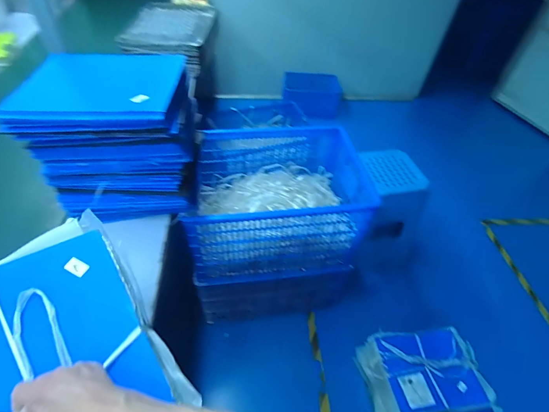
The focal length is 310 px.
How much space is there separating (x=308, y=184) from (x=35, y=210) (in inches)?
52.21

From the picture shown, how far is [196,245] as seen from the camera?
1.069 m

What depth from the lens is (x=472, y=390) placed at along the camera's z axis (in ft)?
3.762

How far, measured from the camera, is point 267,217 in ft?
3.356

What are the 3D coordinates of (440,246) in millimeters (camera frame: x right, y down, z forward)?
(1215, 293, 2291)

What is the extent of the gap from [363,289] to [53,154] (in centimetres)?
154.7

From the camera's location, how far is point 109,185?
810 mm

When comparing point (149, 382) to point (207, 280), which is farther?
point (207, 280)

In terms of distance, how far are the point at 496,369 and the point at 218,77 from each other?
2.816m

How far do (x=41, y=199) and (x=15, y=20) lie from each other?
3.939ft

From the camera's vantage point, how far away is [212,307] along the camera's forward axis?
1.486 m

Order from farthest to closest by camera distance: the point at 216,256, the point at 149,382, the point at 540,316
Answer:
the point at 540,316
the point at 216,256
the point at 149,382

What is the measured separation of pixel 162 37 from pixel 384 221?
1.345m

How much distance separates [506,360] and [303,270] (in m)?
1.340

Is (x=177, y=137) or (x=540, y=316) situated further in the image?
(x=540, y=316)

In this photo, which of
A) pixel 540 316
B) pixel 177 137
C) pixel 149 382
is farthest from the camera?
pixel 540 316

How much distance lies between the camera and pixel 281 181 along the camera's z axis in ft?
4.409

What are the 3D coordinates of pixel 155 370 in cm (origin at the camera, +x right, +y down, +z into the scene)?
(-17.4, 24.1, 45.8)

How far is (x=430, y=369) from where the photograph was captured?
119.6 centimetres

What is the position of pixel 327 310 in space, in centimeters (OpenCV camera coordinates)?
(28.5, 56.7, 169.8)

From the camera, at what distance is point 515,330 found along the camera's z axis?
1.713m

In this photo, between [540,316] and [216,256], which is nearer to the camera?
[216,256]

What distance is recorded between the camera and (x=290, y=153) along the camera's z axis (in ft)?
6.383
